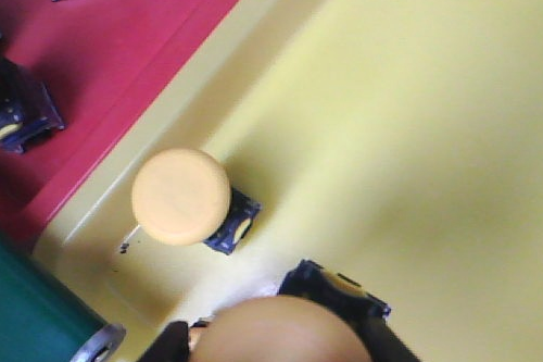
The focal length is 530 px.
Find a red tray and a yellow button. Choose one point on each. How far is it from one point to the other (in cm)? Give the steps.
Red tray: at (106, 46), depth ≈ 29.6 cm
Yellow button: at (181, 189), depth ≈ 20.1 cm
Offset across the image ≈ 10.1 cm
Depth offset = 29.6 - 20.1 = 9.5 cm
Total distance = √(offset across the image² + depth offset²) = √(10.1² + 9.5²) = 13.9 cm
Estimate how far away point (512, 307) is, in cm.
25.5
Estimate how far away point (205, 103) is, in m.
0.27
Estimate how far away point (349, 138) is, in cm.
27.4
